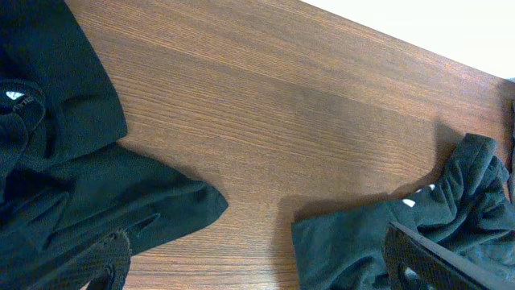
**Question:** What lateral offset separates the cloth at <460, 214> from the gripper's fingertips? Answer in cm. Return JSON. Count right as positive.
**Answer:** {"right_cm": 31.0}

**Question:** What distance along the pointing axis separates the jaws from the cloth at <460, 214>? Answer in cm. Return JSON.
**Answer:** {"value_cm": 23.9}

